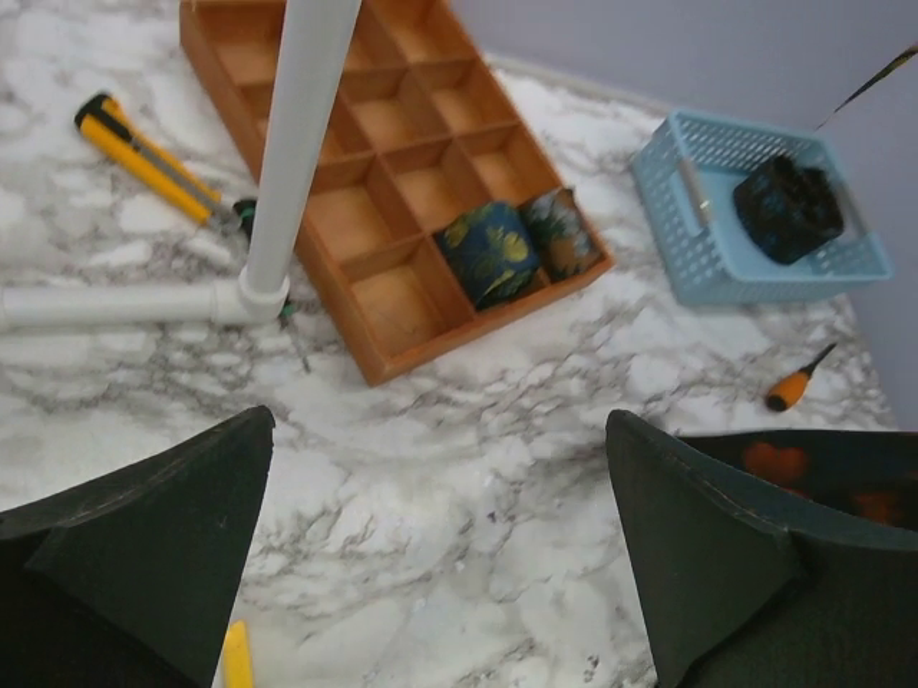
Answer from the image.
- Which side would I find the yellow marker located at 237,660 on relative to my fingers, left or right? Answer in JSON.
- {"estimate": "left"}
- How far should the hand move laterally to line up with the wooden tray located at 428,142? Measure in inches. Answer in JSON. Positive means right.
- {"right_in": -1.0}
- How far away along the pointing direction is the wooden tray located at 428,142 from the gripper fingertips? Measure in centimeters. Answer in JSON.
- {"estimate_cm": 38.0}
